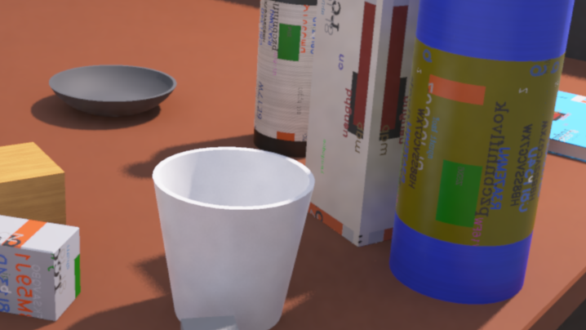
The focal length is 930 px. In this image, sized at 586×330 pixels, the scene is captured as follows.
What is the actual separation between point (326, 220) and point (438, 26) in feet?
0.62

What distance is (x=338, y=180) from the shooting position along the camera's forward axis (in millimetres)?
651

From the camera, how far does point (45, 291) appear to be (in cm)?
52.2

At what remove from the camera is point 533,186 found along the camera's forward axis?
56.6 cm

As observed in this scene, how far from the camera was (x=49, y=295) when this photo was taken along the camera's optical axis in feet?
1.71

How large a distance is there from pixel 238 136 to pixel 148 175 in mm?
121

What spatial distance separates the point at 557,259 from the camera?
2.122 feet

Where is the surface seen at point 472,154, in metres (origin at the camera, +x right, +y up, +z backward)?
(0.104, 0.006, -0.545)

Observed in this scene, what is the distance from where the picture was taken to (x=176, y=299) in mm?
532

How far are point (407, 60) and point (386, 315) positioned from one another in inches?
6.55

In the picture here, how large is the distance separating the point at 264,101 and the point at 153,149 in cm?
10.3

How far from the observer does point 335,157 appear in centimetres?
65.1

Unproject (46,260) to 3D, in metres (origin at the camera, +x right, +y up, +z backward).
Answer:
(-0.137, -0.053, -0.515)

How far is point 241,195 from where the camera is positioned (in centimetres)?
56.8

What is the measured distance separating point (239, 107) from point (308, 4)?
19.2cm

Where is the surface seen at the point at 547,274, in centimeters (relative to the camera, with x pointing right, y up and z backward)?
(16.9, -7.3, -62.4)

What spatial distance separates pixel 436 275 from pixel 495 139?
96 mm

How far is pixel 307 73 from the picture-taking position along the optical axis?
0.77 meters
